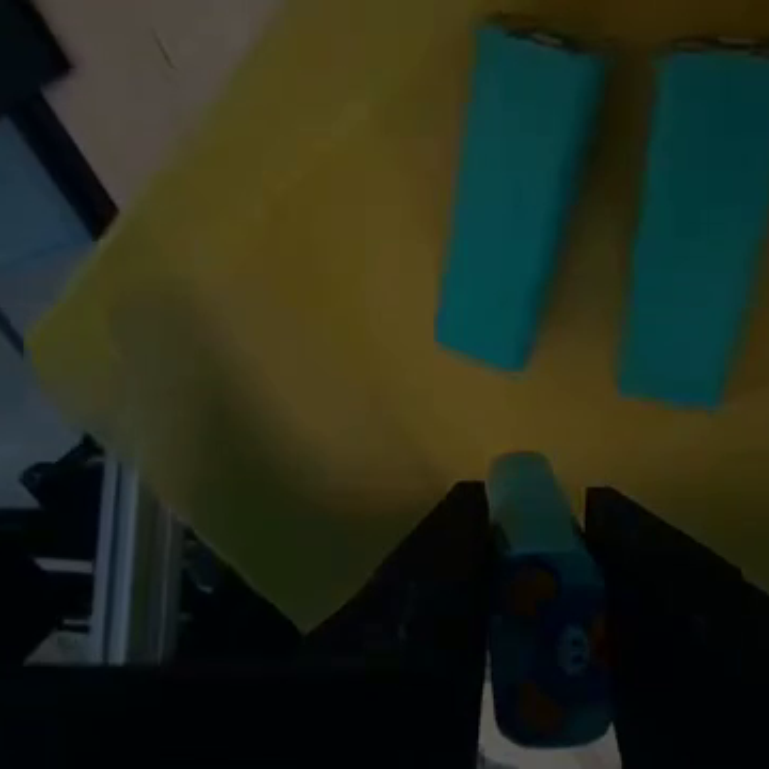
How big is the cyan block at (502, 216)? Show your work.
Physical size: about 6.9 cm
Edges: (470, 355), (544, 43)
Apparent size = sqrt((544 - 470)^2 + (355 - 43)^2) = 321 px
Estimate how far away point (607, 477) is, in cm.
20.4
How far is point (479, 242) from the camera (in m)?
0.147
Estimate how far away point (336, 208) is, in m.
0.182
